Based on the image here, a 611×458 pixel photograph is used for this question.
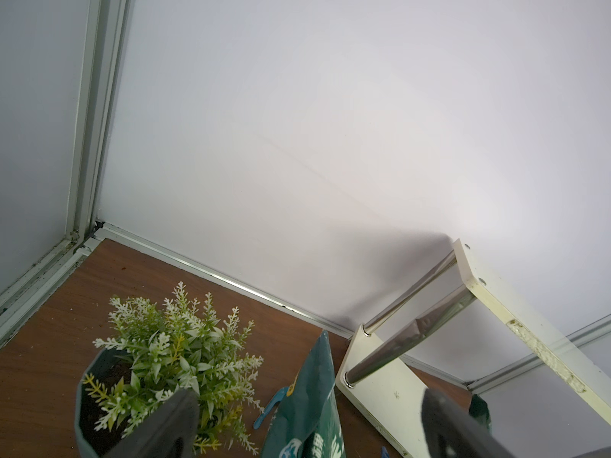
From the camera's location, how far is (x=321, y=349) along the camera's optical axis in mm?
210

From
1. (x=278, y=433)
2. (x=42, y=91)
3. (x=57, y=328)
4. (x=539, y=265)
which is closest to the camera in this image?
(x=278, y=433)

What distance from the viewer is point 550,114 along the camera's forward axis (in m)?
0.39

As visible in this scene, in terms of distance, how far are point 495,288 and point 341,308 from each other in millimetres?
327

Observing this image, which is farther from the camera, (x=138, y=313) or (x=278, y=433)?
(x=138, y=313)

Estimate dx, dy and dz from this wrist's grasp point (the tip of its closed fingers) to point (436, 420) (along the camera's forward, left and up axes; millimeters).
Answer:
(-14, -41, -1)

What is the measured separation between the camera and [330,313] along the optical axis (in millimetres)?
619

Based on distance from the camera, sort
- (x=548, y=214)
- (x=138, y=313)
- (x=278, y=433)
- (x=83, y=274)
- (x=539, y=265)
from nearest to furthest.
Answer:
1. (x=278, y=433)
2. (x=138, y=313)
3. (x=83, y=274)
4. (x=548, y=214)
5. (x=539, y=265)

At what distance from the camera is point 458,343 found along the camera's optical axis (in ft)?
2.25

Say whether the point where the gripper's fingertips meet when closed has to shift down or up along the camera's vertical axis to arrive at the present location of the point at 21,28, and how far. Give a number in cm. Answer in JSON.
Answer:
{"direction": "up", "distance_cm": 22.3}

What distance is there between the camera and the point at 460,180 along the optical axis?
443 millimetres

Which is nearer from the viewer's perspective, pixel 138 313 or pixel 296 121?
pixel 138 313

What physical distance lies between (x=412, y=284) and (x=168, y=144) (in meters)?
0.54

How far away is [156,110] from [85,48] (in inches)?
3.57

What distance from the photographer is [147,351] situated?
0.708ft

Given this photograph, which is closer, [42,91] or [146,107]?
[42,91]

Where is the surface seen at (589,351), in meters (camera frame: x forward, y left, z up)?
(0.675, -0.765, -0.308)

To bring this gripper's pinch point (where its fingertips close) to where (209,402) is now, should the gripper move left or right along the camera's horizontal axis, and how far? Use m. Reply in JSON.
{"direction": "left", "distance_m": 0.082}

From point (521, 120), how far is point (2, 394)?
2.428 ft

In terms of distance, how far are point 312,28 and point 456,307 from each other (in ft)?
1.26

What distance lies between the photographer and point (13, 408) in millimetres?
268

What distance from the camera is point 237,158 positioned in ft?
1.38

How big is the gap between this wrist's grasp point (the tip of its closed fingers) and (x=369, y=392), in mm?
458

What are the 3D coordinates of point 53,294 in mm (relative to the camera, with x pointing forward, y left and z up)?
(363, 362, -88)

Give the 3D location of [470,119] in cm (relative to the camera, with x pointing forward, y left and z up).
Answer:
(39.1, -24.5, 15.1)

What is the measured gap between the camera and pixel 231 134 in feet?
1.32

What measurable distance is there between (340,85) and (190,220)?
13.19 inches
